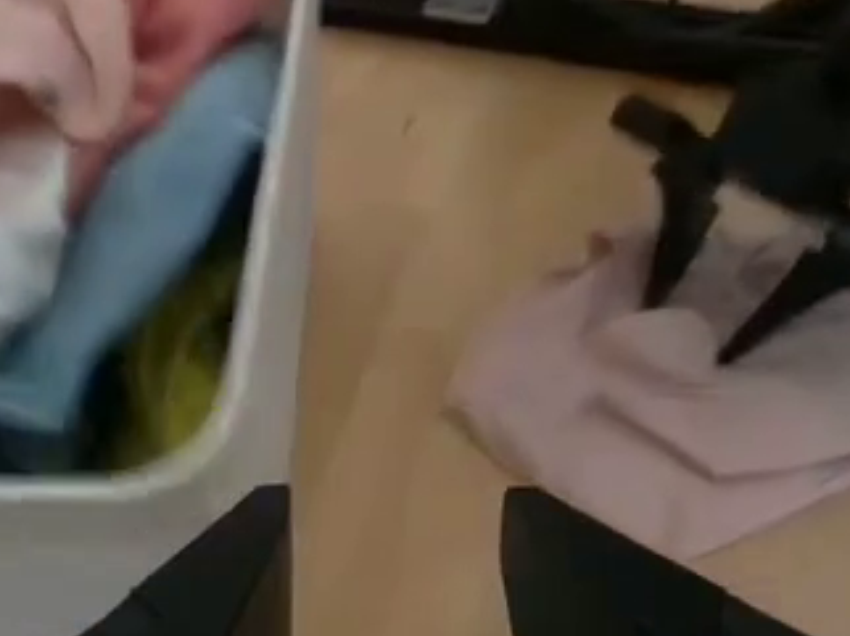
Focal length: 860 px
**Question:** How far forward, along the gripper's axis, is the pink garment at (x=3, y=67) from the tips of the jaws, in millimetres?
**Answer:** About 144 millimetres.

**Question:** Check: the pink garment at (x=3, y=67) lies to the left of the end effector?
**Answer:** Yep

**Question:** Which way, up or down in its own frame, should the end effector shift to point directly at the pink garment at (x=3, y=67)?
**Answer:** Up.

